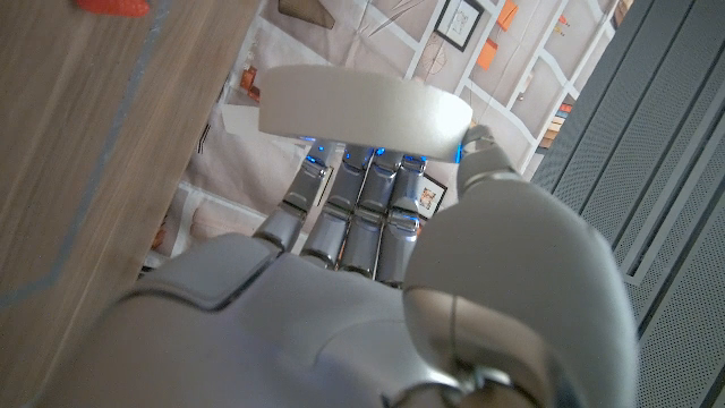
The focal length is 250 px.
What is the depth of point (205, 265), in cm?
6.5
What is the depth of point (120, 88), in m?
0.275
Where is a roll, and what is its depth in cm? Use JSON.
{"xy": [363, 108], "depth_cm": 9.2}
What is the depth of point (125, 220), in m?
0.408
